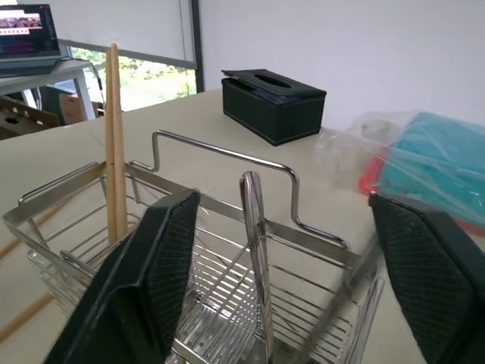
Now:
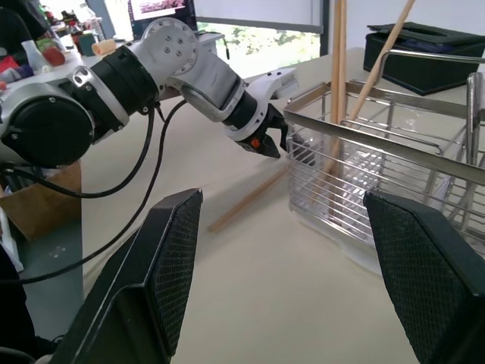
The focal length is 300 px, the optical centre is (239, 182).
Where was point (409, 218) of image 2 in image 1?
on the gripper
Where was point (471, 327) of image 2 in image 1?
on the gripper
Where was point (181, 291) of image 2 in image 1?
on the gripper
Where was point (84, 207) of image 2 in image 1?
out of view
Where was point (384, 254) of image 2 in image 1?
on the gripper
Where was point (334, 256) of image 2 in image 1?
out of view
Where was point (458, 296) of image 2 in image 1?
on the gripper
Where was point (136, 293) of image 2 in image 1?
on the gripper
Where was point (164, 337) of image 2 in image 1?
on the gripper
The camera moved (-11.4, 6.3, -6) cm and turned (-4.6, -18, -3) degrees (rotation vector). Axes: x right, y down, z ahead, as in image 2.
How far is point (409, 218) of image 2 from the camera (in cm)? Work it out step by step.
Same point in image 1: it moves with the camera, so can't triangulate
Estimated depth ≈ 7.4 cm
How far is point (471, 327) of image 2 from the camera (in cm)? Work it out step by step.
Same point in image 1: it moves with the camera, so can't triangulate
Estimated depth ≈ 5.7 cm
